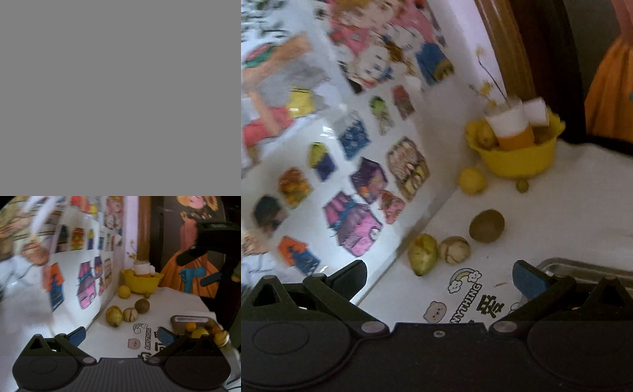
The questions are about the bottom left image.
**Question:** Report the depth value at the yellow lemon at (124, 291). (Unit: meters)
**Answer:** 0.488 meters

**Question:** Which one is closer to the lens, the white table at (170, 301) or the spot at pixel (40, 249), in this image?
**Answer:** the spot at pixel (40, 249)

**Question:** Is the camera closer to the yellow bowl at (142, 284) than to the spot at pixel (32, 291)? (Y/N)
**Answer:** N

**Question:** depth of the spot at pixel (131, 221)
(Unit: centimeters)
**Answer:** 54.5 centimeters

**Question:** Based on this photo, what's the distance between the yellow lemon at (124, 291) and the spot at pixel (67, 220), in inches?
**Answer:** 14.8 inches

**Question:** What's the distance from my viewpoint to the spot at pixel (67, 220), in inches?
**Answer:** 5.6 inches

